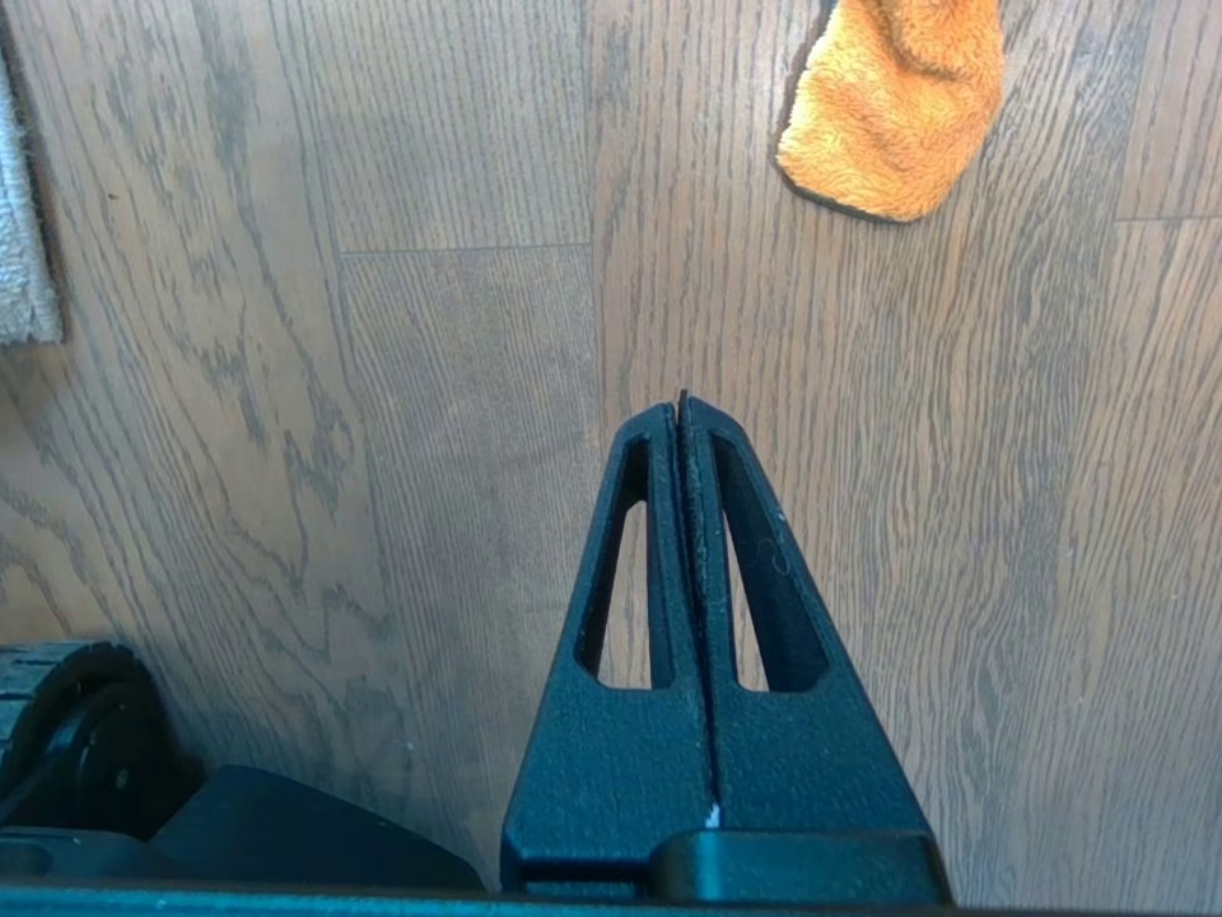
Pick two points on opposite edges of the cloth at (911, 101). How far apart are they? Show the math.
Actual size: about 8.3 cm
Edge pixels: (806, 68), (989, 126)
Apparent size = sqrt((989 - 806)^2 + (126 - 68)^2) = 192 px
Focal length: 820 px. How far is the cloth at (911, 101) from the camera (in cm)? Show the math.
Distance = focal length * actual size / apparent size = 820 * 8.3 / 192 = 35.4 cm
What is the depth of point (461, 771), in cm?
51.8
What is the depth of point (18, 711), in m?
0.394
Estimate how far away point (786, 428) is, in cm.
43.2
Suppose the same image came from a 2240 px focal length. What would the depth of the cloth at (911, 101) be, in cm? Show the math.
Distance = focal length * actual size / apparent size = 2240 * 8.3 / 192 = 96.8 cm
